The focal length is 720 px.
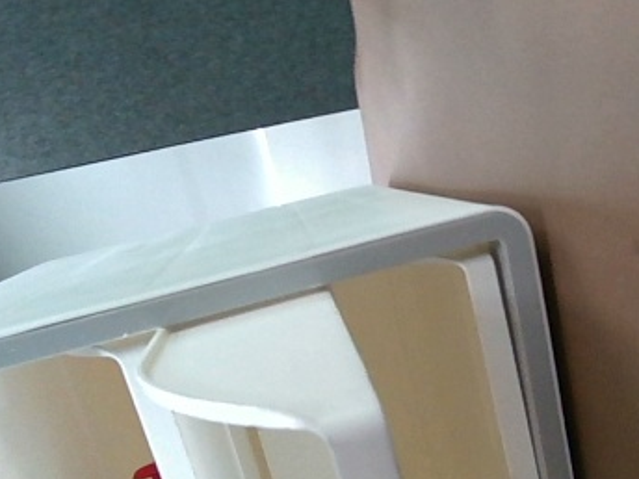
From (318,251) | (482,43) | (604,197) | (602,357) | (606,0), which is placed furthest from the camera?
(482,43)

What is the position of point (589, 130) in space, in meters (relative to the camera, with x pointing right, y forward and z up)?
(0.082, 0.212, 0.033)

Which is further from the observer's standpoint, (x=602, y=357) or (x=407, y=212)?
(x=407, y=212)

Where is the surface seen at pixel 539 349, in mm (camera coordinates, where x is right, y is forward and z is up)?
(88, 277, -44)

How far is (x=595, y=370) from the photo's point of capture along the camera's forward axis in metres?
0.249

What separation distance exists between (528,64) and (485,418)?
148 millimetres

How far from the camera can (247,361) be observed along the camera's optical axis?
8.65 inches

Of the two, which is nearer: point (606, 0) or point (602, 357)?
point (606, 0)

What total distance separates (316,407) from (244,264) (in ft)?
0.370

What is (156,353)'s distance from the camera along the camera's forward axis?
24.4 cm

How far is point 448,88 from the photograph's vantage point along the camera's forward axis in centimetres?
36.9

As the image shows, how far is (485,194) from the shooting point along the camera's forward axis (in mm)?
341

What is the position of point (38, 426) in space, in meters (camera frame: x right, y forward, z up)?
(-0.117, 0.318, -0.079)

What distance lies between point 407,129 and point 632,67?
318mm

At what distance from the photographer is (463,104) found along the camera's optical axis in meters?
0.347

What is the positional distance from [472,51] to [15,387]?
9.30 inches

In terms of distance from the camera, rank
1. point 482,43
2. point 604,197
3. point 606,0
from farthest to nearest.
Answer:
1. point 482,43
2. point 604,197
3. point 606,0

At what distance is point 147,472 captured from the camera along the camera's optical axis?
1.135ft

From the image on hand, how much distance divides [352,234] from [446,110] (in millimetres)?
125

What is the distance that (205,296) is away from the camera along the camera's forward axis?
10.32 inches

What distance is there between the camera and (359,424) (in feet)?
0.566

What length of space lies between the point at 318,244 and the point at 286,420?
0.116 m

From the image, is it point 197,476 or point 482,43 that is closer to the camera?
point 197,476
